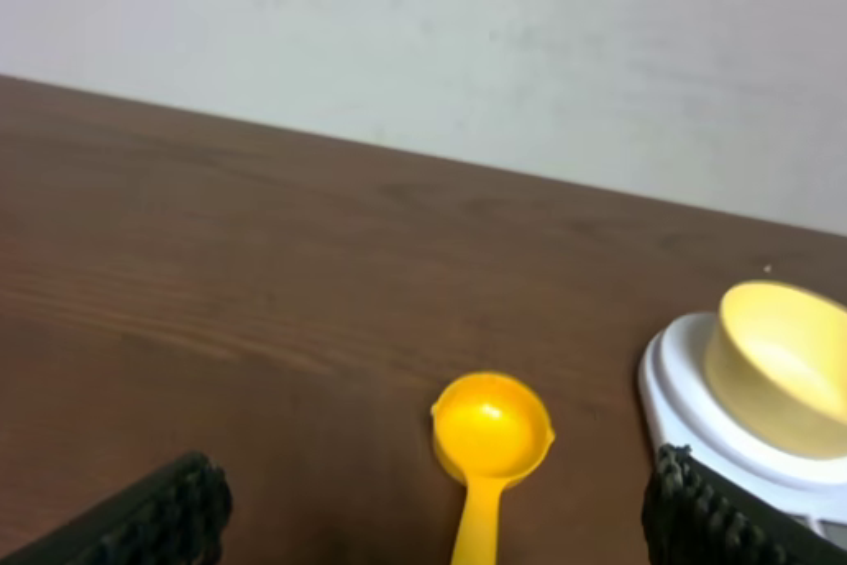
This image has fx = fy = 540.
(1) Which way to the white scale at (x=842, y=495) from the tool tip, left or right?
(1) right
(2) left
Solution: (1) right
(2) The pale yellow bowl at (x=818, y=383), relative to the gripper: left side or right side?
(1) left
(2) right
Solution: (2) right
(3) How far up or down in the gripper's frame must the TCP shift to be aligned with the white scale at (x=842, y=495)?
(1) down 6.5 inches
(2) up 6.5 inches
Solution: (1) down 6.5 inches
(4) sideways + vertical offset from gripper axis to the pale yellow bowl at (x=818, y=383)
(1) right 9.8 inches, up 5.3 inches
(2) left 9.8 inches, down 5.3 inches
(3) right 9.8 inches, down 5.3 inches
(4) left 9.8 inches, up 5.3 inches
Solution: (3) right 9.8 inches, down 5.3 inches
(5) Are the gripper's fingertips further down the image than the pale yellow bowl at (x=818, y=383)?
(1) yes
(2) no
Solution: (1) yes
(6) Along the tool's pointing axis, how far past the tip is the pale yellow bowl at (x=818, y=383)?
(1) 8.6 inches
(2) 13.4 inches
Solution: (1) 8.6 inches
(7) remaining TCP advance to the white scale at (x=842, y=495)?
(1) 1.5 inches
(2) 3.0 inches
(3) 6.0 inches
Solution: (3) 6.0 inches
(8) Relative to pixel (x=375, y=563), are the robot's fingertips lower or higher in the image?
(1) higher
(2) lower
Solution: (1) higher
